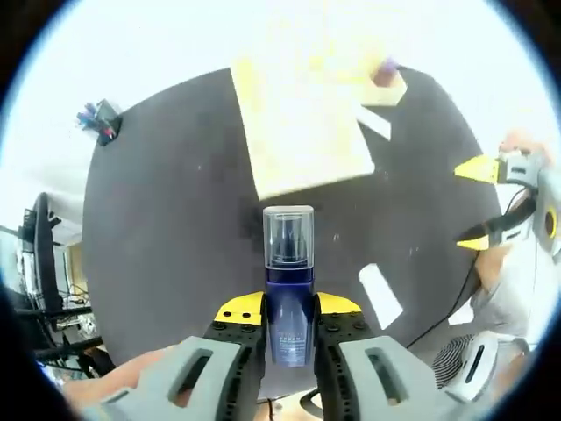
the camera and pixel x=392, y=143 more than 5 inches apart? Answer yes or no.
Yes
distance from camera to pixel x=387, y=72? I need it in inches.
10.1
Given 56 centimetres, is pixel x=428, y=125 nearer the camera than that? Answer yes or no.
Yes
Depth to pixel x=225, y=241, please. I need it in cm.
25.1
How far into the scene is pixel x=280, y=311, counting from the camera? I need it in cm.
9.7
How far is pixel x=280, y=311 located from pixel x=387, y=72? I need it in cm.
43.7
